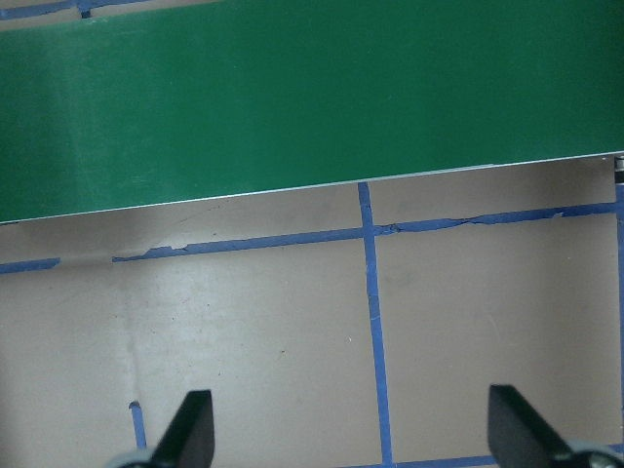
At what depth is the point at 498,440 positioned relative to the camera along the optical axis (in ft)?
0.45

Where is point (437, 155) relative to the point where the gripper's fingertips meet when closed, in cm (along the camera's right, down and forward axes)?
(8.4, -11.9, 19.2)

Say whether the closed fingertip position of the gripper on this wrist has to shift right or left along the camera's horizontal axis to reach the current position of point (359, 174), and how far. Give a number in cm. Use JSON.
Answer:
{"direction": "right", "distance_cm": 2.4}

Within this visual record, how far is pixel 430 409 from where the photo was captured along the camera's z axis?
450 millimetres

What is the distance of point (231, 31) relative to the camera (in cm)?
35.3

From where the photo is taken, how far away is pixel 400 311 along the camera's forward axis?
44.0cm

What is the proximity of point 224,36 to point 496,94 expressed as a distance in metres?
0.21

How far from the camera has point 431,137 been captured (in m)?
0.35

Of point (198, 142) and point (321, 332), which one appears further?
point (321, 332)

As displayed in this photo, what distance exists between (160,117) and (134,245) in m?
0.14

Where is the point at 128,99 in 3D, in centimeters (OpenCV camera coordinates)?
(-14.8, -10.7, 36.0)

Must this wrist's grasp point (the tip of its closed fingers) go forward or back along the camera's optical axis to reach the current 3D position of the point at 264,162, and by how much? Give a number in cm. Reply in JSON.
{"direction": "forward", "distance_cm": 19.9}

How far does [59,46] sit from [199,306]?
9.97 inches

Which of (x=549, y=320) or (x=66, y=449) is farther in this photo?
(x=66, y=449)

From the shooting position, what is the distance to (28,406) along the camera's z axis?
461 millimetres

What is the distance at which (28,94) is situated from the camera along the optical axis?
36.2 cm

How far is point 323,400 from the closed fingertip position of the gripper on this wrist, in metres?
0.31

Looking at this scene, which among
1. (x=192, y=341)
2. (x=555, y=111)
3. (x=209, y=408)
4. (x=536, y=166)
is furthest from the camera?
(x=192, y=341)

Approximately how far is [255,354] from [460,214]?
9.46 inches

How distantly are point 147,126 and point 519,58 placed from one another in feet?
0.96

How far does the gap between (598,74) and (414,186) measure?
166mm

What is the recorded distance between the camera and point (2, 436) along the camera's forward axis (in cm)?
46.6

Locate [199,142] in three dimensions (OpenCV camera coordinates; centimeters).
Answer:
(-9.1, -7.3, 36.0)

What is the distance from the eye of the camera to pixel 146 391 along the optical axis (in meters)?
0.46

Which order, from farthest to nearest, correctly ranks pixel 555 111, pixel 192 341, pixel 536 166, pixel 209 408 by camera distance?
pixel 192 341 > pixel 536 166 > pixel 555 111 > pixel 209 408

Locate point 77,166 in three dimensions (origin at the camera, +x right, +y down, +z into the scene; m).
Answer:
(-0.190, -0.055, 0.364)

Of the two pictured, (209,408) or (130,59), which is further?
(130,59)
